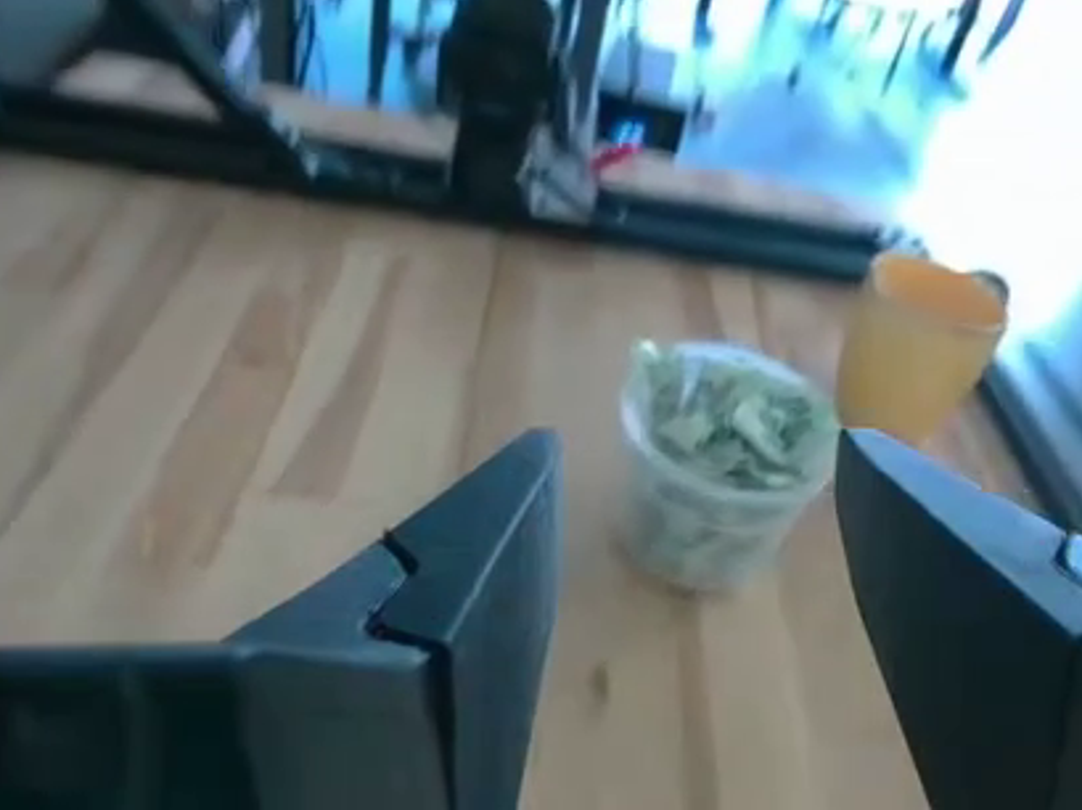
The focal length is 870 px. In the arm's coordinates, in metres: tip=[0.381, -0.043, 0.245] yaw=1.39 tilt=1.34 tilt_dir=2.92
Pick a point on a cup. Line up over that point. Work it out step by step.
Cup: pixel (927, 321)
Going straight down, the gripper lands: below the picture
Error right in the picture ~ 0.177 m
Error up in the picture ~ 0.317 m
Picture right, in the arm's axes = (cos(yaw), sin(yaw)) = (cos(1.39), sin(1.39)) = (0.180, 0.984)
Picture up, in the arm's axes = (-sin(yaw), cos(yaw)) = (-0.984, 0.180)
Move = error right * picture right + error up * picture up = 0.177 * (0.180, 0.984) + 0.317 * (-0.984, 0.180) = (-0.280, 0.231) m
Goal = tip + move = (0.381, -0.043) + (-0.280, 0.231) = (0.101, 0.188) m
Length of the move = sqrt((-0.280)**2 + 0.231**2) = 0.363 m
Lined up before the move (within 0.02 m)? 0.363 >= 0.02, so no
